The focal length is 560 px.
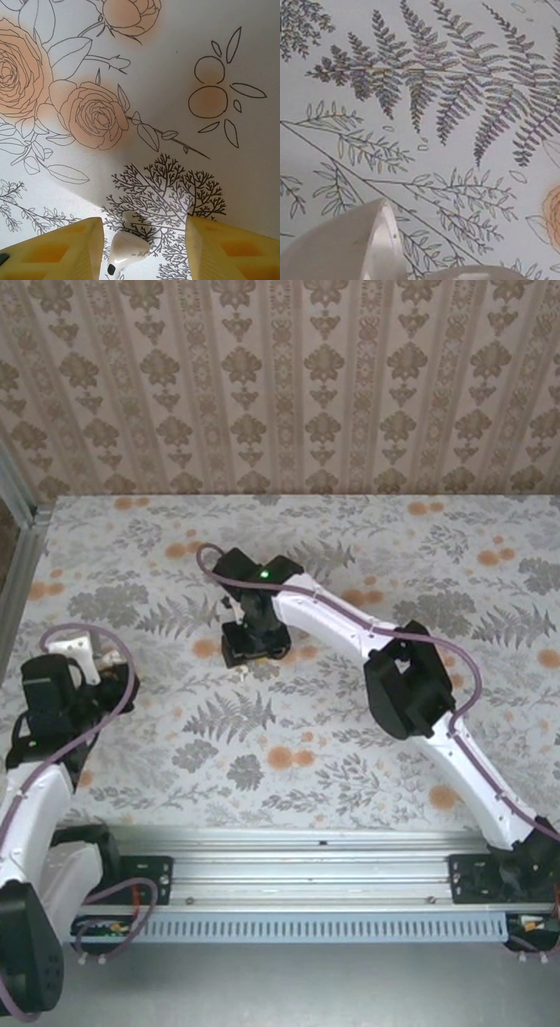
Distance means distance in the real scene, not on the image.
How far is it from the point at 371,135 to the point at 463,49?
2.97 inches

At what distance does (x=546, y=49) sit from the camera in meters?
0.309

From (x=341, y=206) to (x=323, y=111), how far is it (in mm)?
44

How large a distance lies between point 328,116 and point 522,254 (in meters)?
0.101

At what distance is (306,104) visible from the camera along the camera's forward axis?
24.1 cm

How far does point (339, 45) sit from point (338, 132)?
0.154 feet

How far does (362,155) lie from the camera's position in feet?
0.776

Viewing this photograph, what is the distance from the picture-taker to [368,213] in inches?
3.10

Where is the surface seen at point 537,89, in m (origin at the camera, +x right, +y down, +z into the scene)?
(0.061, -0.026, 0.290)

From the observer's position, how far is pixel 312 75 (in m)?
0.250

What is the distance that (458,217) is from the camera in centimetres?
23.5

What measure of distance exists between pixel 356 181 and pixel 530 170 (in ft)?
0.274

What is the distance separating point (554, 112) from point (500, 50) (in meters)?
0.043

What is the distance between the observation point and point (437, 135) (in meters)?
0.254

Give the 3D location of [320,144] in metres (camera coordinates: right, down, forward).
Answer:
(-0.040, 0.002, 0.233)

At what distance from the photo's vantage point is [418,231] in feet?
0.739

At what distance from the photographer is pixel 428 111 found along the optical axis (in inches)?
10.22

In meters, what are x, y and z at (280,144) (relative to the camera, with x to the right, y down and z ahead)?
(-0.054, 0.002, 0.228)
